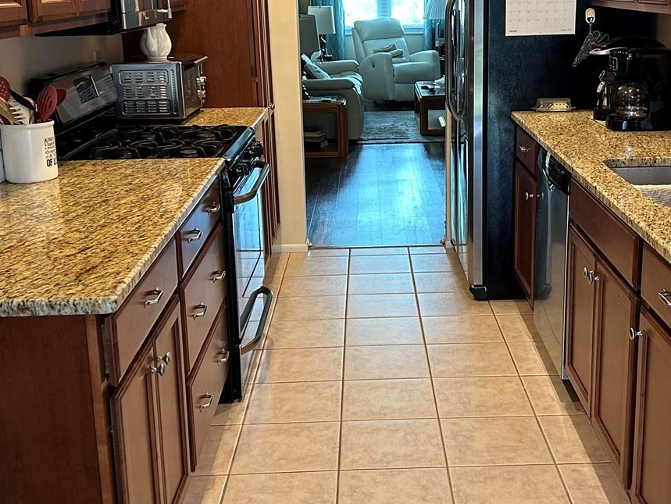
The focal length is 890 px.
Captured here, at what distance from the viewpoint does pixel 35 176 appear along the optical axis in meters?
2.82

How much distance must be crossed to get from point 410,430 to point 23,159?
1.52 meters

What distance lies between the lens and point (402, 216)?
5.74m

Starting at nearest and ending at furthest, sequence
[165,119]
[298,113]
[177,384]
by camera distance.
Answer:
[177,384]
[165,119]
[298,113]

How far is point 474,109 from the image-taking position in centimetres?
401

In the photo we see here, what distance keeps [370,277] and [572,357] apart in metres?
1.73

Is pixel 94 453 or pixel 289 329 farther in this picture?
pixel 289 329

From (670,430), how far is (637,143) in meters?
1.46

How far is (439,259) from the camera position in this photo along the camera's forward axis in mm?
4852

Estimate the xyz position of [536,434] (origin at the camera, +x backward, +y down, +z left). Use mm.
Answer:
(-2945, 605, -668)

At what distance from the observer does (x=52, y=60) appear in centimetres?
355

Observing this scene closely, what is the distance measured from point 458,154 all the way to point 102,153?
1.84 m

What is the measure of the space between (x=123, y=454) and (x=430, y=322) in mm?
2264

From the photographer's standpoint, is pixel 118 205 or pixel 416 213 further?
pixel 416 213

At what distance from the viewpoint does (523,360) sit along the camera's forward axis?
3525 millimetres

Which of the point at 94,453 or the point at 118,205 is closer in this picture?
the point at 94,453

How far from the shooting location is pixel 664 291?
197 cm

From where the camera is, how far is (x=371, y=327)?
3.93m

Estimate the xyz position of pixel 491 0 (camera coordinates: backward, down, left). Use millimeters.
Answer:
(-3845, -1116, -693)

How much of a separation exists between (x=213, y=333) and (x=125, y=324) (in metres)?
1.06

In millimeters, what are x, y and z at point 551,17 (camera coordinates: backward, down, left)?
(-3840, -1042, -962)

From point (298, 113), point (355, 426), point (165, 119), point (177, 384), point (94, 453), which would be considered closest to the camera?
point (94, 453)

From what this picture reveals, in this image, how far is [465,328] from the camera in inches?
153
